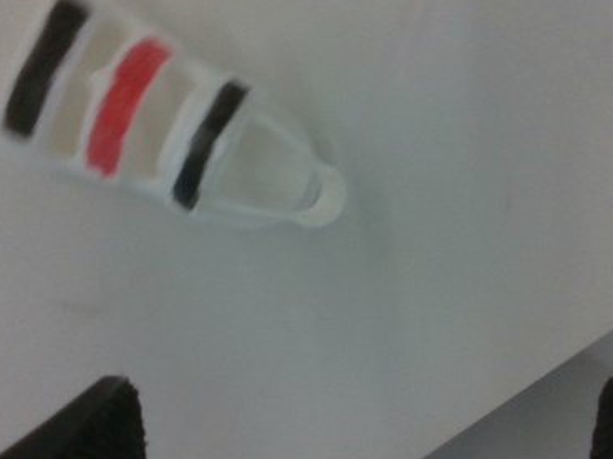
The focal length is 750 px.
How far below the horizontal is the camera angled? 54 deg
